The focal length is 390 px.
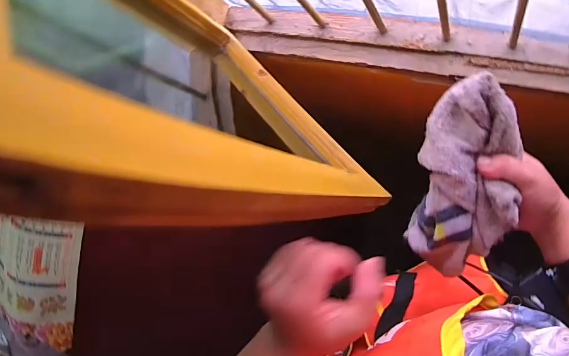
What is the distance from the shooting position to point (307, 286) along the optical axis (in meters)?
0.264

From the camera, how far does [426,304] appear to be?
0.496 metres

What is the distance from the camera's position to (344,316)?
0.876ft

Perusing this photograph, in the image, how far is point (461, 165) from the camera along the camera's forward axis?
322mm

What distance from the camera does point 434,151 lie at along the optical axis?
33.8 centimetres

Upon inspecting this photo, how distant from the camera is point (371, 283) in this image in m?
0.273

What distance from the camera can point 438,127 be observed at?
13.16 inches

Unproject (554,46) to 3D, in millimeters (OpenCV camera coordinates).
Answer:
(417, -184, 470)

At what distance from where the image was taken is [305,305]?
264mm

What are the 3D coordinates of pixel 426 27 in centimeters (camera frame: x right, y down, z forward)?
(22.7, -23.7, 56.1)

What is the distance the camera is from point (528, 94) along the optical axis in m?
0.528
